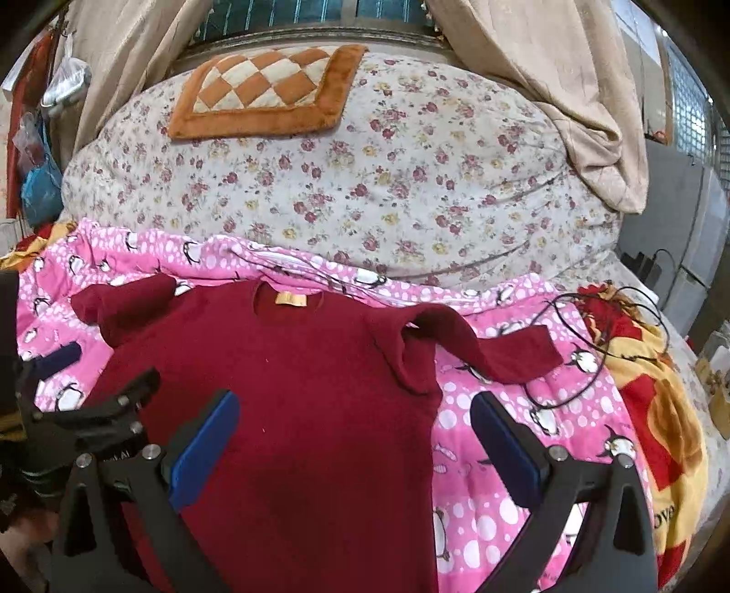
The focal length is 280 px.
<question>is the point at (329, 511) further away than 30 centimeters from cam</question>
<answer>No</answer>
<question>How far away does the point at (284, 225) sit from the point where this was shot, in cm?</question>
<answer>Roughly 46.5 centimeters from the viewpoint.</answer>
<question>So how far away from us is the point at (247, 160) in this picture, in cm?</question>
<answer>Depth: 47.0 centimeters.</answer>
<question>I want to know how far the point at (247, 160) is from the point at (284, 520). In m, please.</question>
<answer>About 0.571 meters apart.</answer>
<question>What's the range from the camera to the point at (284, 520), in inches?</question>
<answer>Maybe 6.1 inches.</answer>
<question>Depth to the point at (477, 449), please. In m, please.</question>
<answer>I'd estimate 0.216 meters.</answer>
